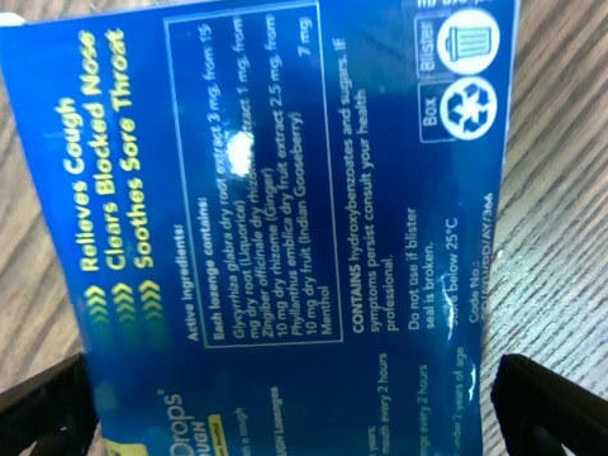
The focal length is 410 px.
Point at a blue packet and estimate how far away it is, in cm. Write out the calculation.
Location: (264, 138)
Edge pixels: (48, 227), (493, 227)
Span in the image = 493 - 48 = 445 px
Physical span ≈ 7.4 cm
Distance from the camera = focal length × physical span / span in the image = 410 × 7.4 / 445 = 6.8 cm
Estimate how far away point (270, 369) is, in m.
0.072
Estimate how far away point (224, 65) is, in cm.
6.4
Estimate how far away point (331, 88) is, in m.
0.062
